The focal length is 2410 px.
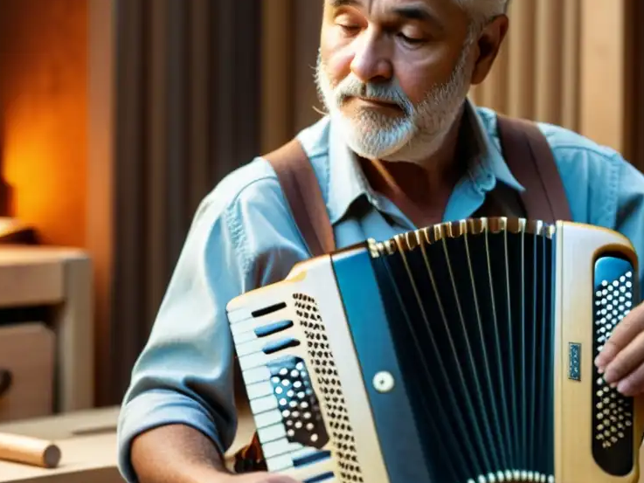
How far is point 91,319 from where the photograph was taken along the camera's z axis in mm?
4723

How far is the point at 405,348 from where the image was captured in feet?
8.98

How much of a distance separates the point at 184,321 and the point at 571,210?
0.71 meters

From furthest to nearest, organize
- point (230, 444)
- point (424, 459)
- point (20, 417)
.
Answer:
1. point (20, 417)
2. point (230, 444)
3. point (424, 459)

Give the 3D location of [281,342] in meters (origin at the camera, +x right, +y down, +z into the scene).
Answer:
(-0.04, 0.11, 2.69)

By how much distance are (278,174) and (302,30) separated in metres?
2.07

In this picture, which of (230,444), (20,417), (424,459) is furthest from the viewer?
(20,417)

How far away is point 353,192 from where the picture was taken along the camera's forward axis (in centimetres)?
336

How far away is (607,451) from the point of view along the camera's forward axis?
2790 millimetres

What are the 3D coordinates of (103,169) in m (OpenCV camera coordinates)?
(-0.44, -0.15, 4.92)

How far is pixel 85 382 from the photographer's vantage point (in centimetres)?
470

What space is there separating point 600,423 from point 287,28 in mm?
2713

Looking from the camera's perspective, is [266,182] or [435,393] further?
[266,182]

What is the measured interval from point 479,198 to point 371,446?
0.93m

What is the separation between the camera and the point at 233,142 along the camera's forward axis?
535 cm

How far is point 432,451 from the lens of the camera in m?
2.64

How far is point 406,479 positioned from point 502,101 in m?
2.27

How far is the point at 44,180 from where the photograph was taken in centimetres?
519

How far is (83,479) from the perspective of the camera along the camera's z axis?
12.7 ft

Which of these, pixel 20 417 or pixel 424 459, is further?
pixel 20 417

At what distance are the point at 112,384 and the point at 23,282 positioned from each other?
1.81 ft

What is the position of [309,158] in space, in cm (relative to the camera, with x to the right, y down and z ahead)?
(-2, -12, 346)
